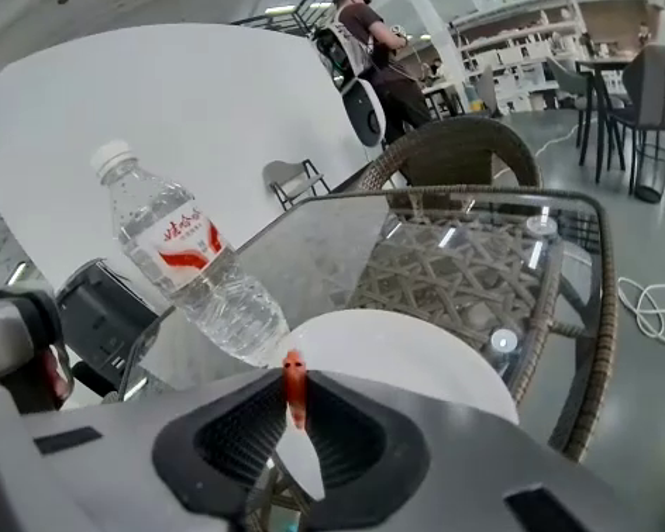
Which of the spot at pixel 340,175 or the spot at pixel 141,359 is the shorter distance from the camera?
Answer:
the spot at pixel 141,359
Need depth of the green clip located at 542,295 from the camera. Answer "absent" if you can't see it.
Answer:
absent
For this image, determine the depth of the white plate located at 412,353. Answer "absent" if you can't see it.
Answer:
14.1 cm
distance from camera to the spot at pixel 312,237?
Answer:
38.7 cm
